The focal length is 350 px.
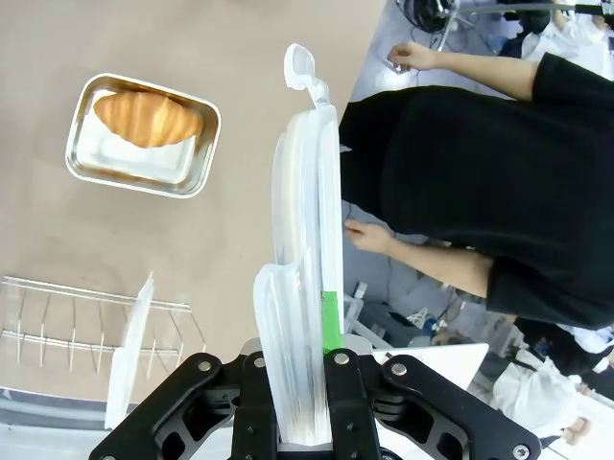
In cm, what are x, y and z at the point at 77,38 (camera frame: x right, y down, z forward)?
(-28.8, -24.9, 31.7)

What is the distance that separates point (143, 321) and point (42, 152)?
0.251 metres

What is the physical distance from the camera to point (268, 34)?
1.523ft

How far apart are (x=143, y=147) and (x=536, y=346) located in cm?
292.1

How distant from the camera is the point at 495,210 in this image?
529 mm

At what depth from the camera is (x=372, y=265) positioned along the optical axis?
2.149m

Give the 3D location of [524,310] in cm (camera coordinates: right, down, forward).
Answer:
(39.6, 13.3, 54.2)

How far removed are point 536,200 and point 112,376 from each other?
0.628m

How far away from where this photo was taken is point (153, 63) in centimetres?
38.9

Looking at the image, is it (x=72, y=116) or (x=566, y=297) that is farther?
(x=566, y=297)

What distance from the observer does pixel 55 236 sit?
0.380 m

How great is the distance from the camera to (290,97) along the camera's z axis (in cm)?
51.9

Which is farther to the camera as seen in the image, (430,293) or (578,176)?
(430,293)

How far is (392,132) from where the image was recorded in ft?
2.363

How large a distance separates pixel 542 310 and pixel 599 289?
12.0 cm

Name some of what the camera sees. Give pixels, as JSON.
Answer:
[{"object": "clear lid", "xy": [304, 241]}]

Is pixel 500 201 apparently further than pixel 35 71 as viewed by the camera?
Yes

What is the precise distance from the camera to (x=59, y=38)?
30.2cm
